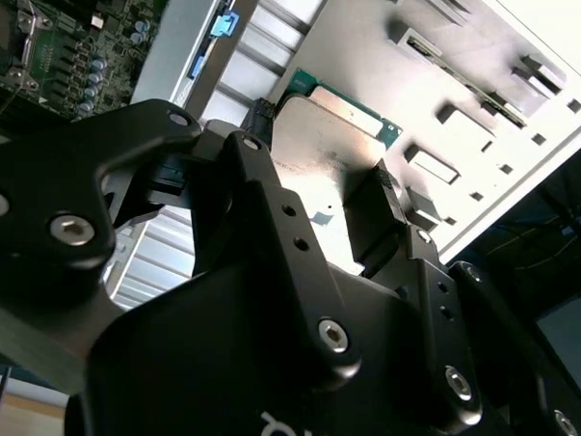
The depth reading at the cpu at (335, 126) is 14.1 cm.
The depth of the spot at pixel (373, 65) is 32.7 cm.
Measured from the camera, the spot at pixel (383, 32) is 31.2 cm away.
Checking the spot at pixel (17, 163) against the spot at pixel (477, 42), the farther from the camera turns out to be the spot at pixel (477, 42).
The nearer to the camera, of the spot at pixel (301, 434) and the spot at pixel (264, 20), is the spot at pixel (301, 434).
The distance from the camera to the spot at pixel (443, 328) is 8.8 cm.
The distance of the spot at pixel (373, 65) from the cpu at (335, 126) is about 21.7 cm.
